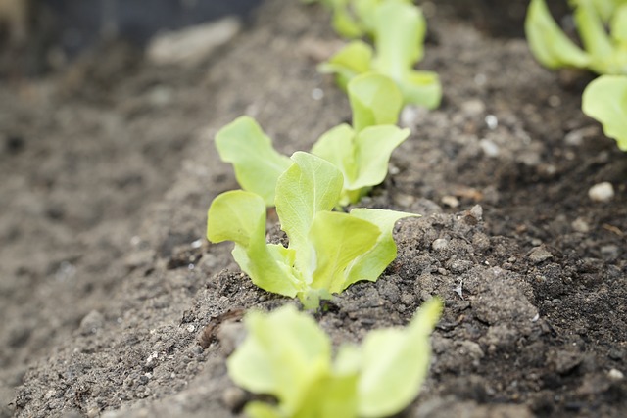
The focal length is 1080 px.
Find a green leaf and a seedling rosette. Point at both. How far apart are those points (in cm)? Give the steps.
Green leaf: pixel (306, 203), depth ≈ 57.8 cm
Seedling rosette: pixel (307, 232), depth ≈ 57.9 cm
Difference in the image plane ≈ 1.6 cm
Depth difference = 57.9 − 57.8 = 0.1 cm
Distance = √(difference in the image plane² + depth difference²) = √(1.6² + 0.1²) = 1.6 cm
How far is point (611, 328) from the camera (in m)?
0.583
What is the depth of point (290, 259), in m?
0.578
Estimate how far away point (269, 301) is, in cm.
57.3
